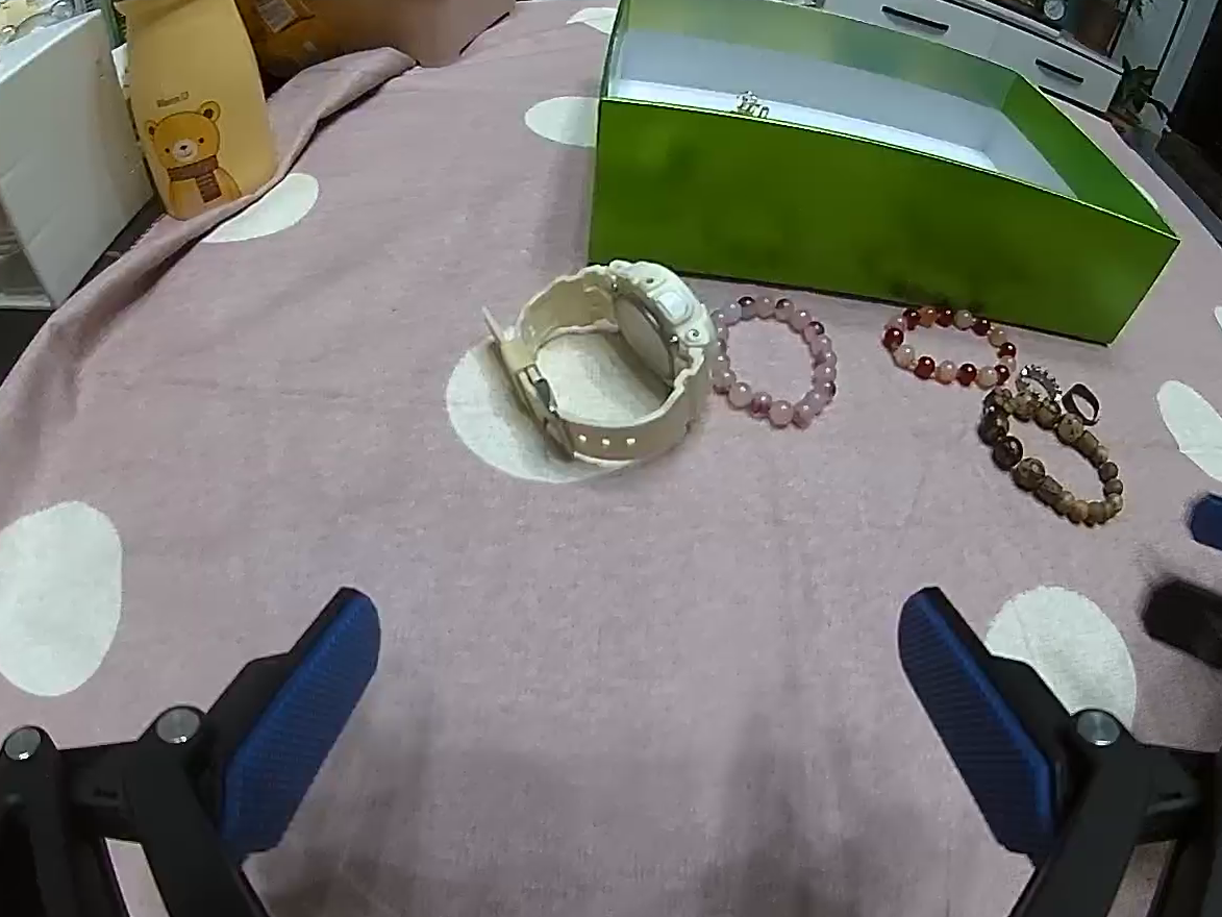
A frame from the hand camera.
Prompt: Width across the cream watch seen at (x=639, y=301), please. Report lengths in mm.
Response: It measures about 61 mm.

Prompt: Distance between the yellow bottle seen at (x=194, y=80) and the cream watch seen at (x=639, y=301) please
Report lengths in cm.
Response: About 23.2 cm, straight-line.

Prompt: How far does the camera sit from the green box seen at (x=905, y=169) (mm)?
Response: About 208 mm.

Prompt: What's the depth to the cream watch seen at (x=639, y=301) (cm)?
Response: The camera is 19.4 cm from the cream watch seen at (x=639, y=301).

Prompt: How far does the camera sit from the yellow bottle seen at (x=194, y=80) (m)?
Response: Approximately 0.209 m.

